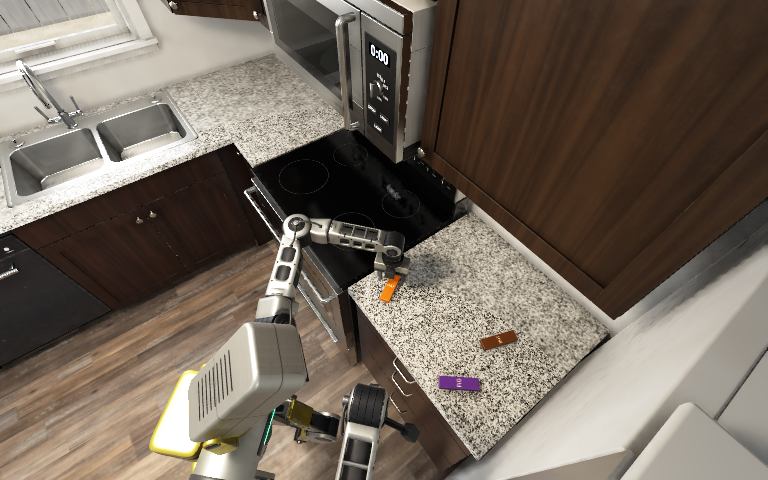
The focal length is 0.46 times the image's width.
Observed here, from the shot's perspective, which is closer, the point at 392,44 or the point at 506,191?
the point at 392,44

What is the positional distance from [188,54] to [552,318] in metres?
2.25

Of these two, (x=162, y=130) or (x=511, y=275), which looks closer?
(x=511, y=275)

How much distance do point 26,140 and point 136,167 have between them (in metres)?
0.62

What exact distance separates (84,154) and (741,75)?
8.120ft

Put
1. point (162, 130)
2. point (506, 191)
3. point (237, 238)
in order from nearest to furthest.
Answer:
1. point (506, 191)
2. point (162, 130)
3. point (237, 238)

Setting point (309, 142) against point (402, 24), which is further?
point (309, 142)

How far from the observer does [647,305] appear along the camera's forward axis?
1060 mm

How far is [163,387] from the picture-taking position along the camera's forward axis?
1953 millimetres

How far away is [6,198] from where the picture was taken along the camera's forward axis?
60.11 inches

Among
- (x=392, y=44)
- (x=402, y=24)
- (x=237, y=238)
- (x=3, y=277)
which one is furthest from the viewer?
(x=237, y=238)

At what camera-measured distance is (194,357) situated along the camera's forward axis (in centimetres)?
205.2

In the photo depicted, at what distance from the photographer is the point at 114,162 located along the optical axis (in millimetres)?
1670

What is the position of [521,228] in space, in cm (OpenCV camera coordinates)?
(32.7, -2.7, 86.6)

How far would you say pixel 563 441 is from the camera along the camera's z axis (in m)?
0.50

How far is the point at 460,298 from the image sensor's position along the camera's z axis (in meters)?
1.28

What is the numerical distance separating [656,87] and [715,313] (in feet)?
1.03

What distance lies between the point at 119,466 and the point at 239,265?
3.869 ft

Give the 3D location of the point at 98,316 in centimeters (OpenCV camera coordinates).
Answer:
(-162.8, 43.6, 207.4)

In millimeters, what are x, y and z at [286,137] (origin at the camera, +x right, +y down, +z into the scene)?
(-482, -507, 1799)

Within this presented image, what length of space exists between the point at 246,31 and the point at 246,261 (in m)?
1.40

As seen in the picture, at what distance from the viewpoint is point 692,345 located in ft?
1.33

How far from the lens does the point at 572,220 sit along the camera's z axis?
0.74 metres
